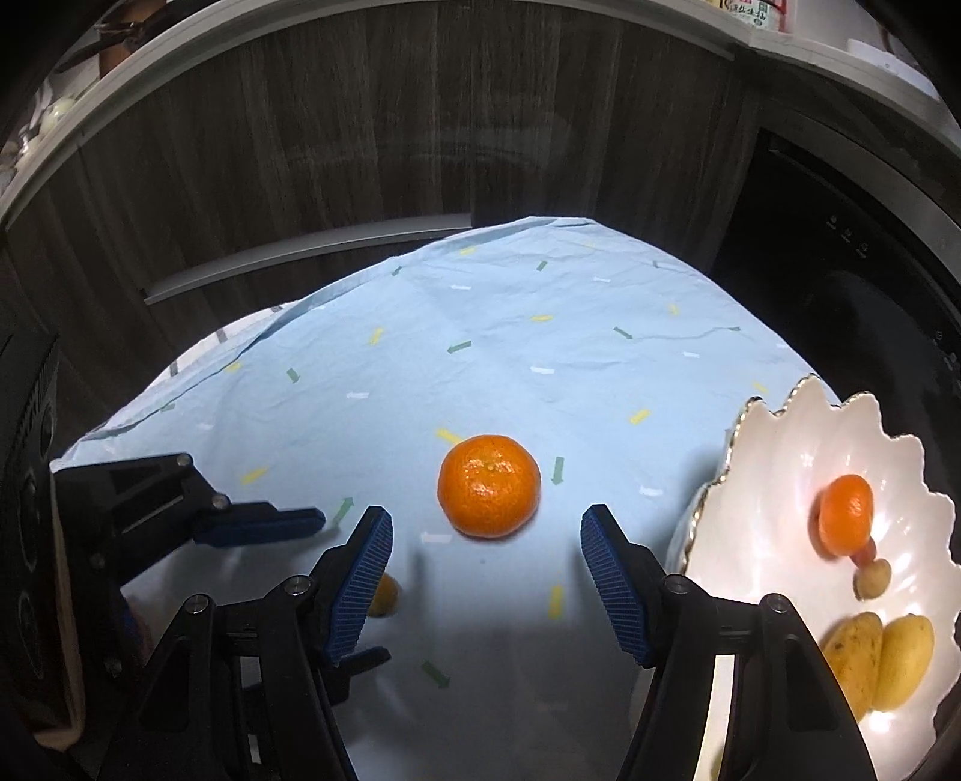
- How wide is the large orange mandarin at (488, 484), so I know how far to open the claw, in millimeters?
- 44 mm.
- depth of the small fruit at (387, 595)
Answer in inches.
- 5.4 in.
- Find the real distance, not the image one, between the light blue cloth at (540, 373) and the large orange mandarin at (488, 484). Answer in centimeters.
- 9.6 cm.
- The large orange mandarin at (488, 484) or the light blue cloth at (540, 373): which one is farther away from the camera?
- The light blue cloth.
